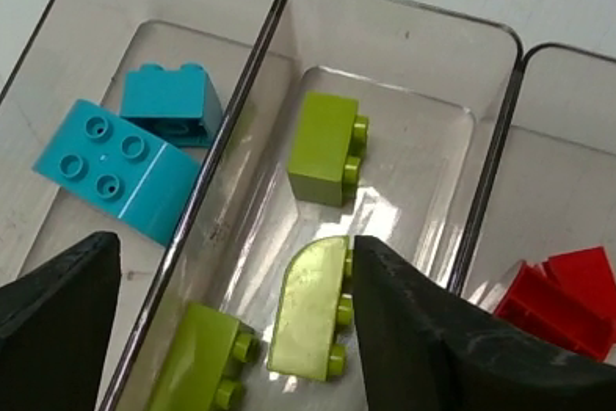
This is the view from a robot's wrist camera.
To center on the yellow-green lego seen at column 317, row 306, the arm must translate right.
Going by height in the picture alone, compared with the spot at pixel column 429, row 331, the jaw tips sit higher.
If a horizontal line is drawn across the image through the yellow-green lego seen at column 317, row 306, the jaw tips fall above it.
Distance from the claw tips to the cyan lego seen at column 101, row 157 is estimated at 8.7 cm.
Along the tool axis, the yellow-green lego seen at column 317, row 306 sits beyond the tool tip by 1.3 cm.
